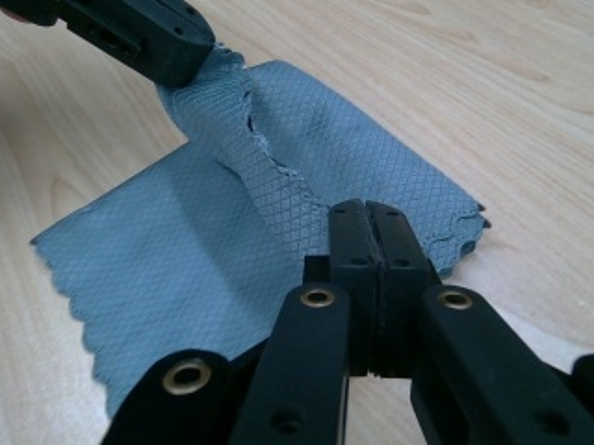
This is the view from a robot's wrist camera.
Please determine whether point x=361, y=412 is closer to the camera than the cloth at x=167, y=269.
Yes.
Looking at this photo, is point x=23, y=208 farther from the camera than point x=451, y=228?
Yes.
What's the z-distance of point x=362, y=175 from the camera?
~16.0 cm.
